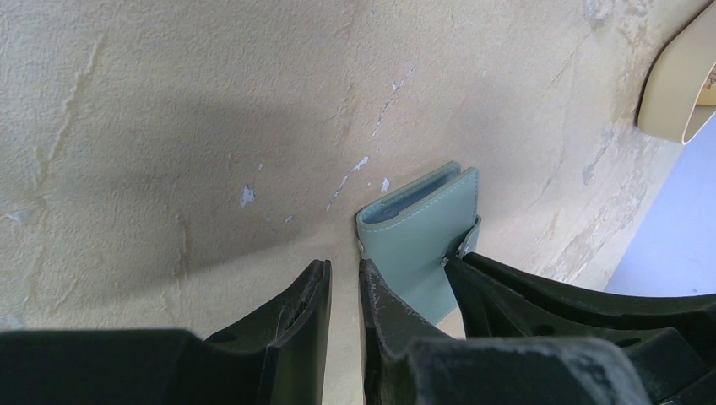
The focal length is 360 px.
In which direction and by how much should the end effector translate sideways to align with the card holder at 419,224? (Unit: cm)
Something like 3.6 cm right.
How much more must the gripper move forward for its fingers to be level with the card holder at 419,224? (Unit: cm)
3.6 cm more.
